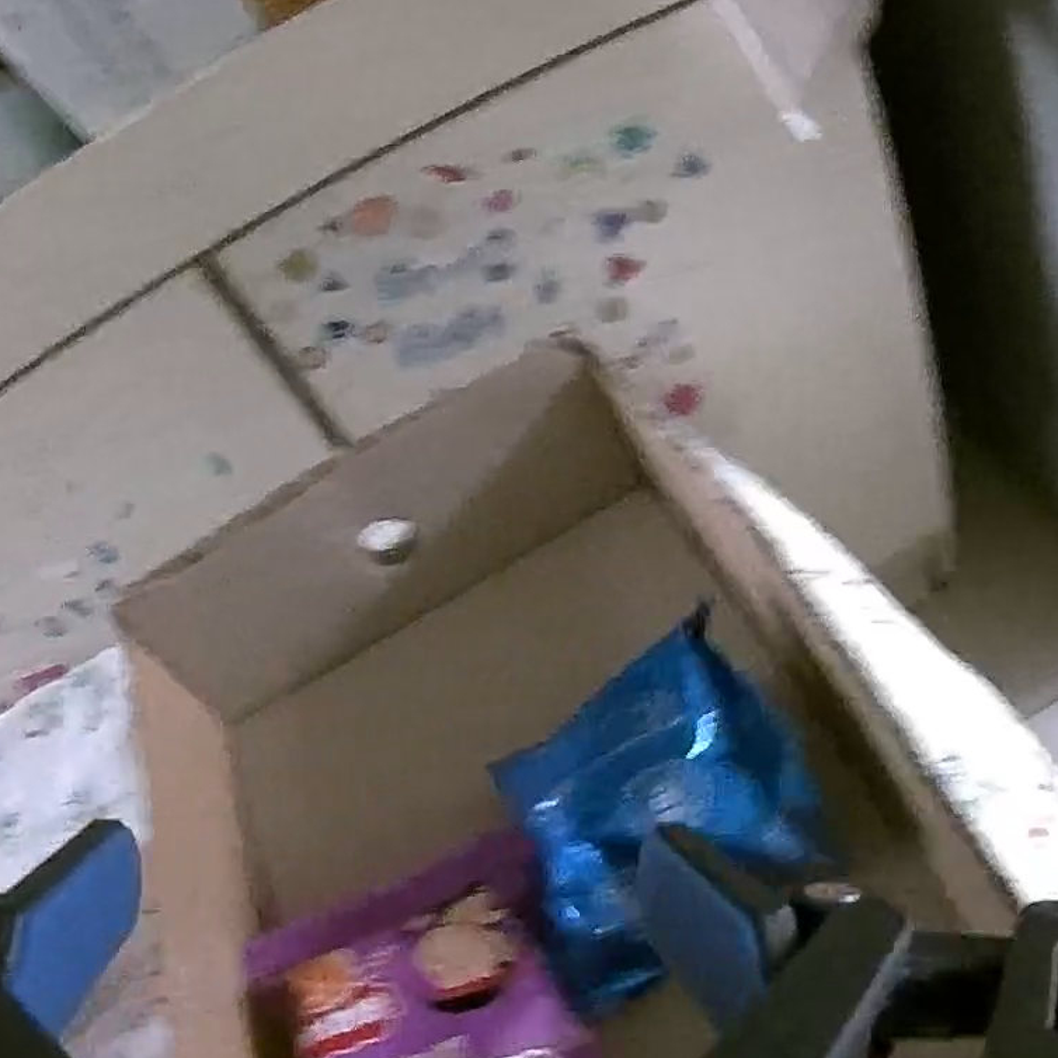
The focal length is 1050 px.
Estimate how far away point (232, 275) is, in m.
0.363
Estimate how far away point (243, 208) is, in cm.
34.6
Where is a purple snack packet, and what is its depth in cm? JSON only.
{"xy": [427, 1009], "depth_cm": 25.0}
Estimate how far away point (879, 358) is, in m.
0.431
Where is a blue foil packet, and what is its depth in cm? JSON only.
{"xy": [684, 742], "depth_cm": 24.3}
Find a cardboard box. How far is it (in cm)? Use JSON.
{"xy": [326, 699], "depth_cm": 37.8}
